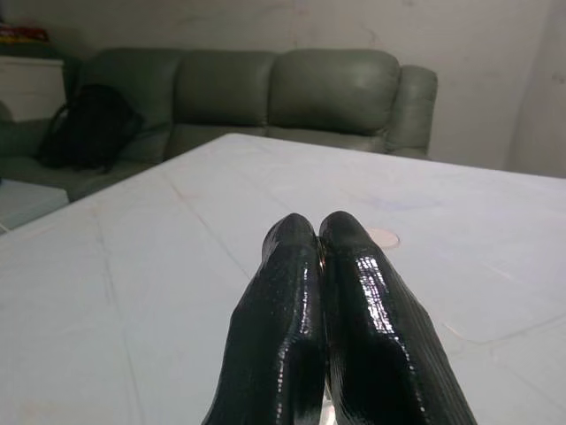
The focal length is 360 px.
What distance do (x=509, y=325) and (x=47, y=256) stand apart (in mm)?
410

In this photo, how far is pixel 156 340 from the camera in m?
0.25

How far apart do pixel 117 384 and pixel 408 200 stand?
41.3cm

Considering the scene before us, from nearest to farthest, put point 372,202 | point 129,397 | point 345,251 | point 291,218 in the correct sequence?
1. point 345,251
2. point 291,218
3. point 129,397
4. point 372,202

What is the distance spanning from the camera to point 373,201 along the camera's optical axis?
49.5 cm

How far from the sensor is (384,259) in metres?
0.07

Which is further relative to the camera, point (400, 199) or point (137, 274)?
point (400, 199)

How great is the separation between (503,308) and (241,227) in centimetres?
26.4

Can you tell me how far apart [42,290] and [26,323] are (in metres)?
0.04

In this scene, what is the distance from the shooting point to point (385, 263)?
7.2cm

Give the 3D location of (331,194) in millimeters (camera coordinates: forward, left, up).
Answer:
(515, -68, 20)

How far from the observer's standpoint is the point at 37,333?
255 millimetres

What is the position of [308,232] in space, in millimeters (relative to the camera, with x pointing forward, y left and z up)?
(87, -6, -6)

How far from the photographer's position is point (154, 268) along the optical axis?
1.088ft

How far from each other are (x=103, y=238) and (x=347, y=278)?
0.37 meters

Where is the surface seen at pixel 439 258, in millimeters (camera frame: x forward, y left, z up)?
(362, -156, -51)

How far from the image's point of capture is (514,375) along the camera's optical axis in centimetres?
23.1

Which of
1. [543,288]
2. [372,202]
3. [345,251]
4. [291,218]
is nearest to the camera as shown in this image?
[345,251]

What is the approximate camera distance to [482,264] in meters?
0.35

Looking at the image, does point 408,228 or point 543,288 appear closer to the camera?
point 543,288

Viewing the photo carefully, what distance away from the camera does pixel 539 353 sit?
0.817 feet

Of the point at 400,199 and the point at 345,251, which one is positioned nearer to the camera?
the point at 345,251

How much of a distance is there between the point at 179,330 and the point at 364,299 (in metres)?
0.23
